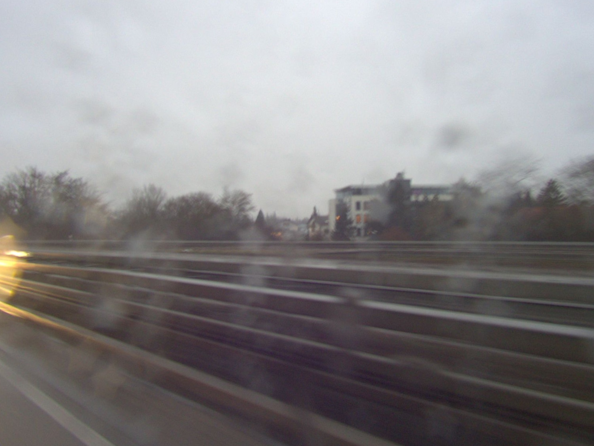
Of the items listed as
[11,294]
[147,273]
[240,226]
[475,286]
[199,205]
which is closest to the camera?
[475,286]

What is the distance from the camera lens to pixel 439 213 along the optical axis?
8016 cm

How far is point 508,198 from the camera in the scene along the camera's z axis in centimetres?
3542

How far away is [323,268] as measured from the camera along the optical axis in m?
4.30

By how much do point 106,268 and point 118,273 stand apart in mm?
1530

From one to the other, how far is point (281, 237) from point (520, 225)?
95.4 feet

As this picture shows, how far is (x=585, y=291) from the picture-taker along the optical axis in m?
2.97

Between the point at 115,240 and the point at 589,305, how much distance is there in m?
44.8

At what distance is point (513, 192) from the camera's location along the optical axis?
110ft

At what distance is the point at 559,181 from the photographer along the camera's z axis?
3749cm

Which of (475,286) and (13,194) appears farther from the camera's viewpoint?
(13,194)

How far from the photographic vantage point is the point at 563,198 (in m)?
35.8

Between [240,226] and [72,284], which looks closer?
[72,284]

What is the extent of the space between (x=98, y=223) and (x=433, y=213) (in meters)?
61.5

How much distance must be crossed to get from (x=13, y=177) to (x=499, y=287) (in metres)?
73.5

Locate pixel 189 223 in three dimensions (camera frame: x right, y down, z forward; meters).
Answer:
(-19.76, 0.11, 71.28)

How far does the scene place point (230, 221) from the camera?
57.4m

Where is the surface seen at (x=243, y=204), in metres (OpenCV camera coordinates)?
(-8.32, -2.66, 59.99)

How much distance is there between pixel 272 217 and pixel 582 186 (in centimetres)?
3493

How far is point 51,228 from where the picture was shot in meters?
55.1

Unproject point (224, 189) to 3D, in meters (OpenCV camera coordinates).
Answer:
(-11.46, -5.11, 61.08)

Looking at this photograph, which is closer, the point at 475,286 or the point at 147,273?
the point at 475,286

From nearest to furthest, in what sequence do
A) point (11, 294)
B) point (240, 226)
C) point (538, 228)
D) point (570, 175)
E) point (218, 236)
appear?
1. point (11, 294)
2. point (538, 228)
3. point (570, 175)
4. point (240, 226)
5. point (218, 236)
